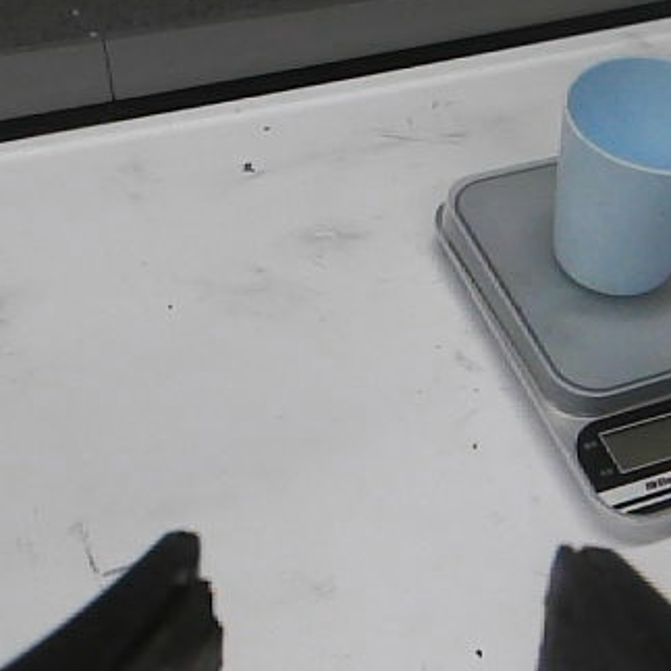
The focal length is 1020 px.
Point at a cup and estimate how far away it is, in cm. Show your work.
Location: (655, 131)
Endpoints: (635, 293), (665, 58)
Apparent size = √((665 - 635)² + (293 - 58)²) = 237 px
Physical size ≈ 10.0 cm
Depth = focal length × physical size / apparent size = 1020 × 10.0 / 237 = 43.0 cm
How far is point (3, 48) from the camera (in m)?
0.520
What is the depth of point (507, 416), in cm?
46.3
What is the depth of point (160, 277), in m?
0.505
